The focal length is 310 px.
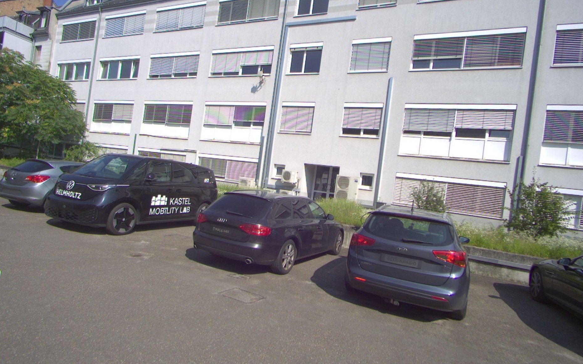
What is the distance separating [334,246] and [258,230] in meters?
3.36

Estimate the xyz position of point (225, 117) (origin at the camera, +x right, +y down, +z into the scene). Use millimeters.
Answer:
(-3884, -3647, 18435)

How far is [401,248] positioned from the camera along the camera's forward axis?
13.5 feet

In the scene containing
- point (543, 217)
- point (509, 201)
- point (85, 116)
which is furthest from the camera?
point (85, 116)

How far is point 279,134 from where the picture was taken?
661 inches

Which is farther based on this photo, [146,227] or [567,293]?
[146,227]

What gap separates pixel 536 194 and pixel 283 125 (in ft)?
37.1

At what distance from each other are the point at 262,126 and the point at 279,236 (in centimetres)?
1587

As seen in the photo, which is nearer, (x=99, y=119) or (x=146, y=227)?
(x=146, y=227)

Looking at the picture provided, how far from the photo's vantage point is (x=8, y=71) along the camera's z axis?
1943cm

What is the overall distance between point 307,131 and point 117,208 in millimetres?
10872

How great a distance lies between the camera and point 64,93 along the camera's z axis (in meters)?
21.7

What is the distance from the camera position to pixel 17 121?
58.6 ft

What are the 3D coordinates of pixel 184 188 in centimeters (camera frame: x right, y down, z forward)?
(-309, 17, 896)

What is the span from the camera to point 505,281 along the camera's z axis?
24.5ft

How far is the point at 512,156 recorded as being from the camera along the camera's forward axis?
12491 millimetres

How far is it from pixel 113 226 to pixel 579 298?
8572 millimetres

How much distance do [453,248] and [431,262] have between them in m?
0.32

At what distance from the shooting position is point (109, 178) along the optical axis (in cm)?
707

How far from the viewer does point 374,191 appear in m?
14.6

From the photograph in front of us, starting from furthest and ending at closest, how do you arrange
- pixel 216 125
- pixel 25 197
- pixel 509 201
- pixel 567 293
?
pixel 216 125 > pixel 509 201 > pixel 25 197 > pixel 567 293

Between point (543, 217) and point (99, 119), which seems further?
point (99, 119)

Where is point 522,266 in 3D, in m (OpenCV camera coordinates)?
(5.68, 2.01, 7.56)
